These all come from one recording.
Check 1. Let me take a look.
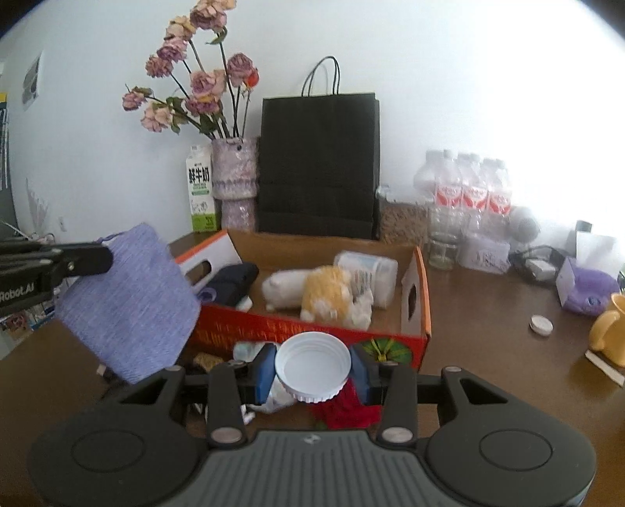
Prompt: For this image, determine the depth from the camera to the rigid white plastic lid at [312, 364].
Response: about 5.3 in

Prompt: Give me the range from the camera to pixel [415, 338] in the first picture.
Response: about 9.2 in

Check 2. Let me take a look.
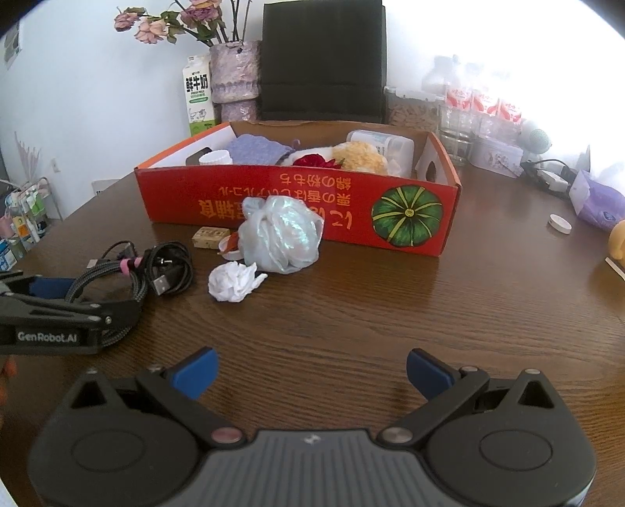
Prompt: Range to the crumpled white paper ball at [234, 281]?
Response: about 7.9 in

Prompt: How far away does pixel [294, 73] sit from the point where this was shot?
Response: about 18.9 in

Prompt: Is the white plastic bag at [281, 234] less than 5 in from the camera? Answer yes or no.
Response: no

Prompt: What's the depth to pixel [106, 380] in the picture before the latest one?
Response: about 10.2 in

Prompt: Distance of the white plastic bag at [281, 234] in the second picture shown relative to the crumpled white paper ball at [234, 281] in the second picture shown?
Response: about 1.8 in

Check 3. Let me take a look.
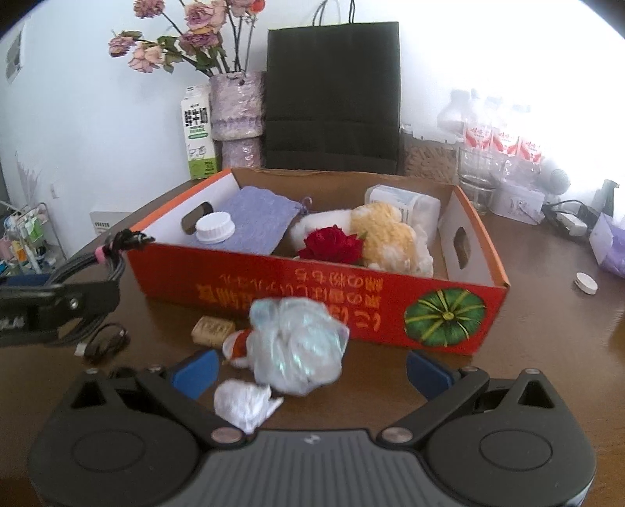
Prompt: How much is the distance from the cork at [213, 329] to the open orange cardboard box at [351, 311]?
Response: about 4.3 in

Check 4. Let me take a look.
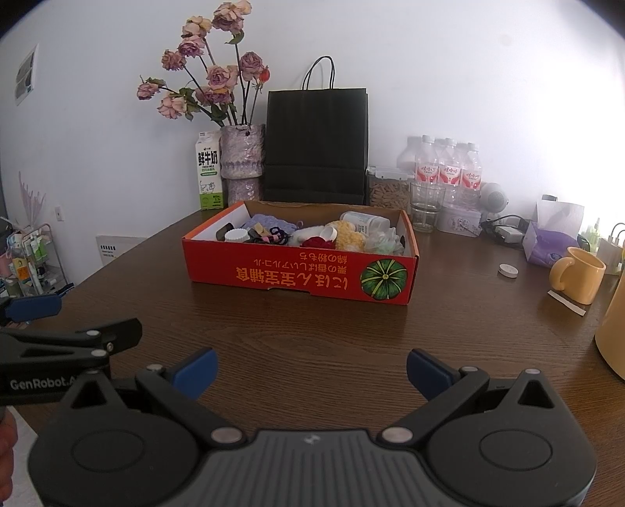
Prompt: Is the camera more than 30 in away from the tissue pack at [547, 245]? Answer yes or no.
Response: no

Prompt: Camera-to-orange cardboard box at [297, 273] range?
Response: about 14.9 in

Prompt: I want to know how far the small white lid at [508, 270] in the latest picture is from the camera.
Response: about 17.7 in

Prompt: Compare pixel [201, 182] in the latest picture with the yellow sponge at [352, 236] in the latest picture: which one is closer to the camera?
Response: the yellow sponge at [352, 236] in the latest picture

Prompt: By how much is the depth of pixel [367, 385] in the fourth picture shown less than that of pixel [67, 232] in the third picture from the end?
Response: 2.6 in

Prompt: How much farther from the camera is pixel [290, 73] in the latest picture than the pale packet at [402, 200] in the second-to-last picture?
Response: 13.8 in

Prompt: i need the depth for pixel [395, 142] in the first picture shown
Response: about 23.1 in

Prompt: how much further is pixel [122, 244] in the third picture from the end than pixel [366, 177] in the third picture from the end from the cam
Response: about 2.7 in

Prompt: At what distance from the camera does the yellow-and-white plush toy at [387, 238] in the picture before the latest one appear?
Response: about 10.0 in

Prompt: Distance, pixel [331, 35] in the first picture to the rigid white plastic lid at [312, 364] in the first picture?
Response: about 28.5 in

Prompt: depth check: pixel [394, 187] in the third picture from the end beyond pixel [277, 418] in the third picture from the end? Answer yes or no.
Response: yes

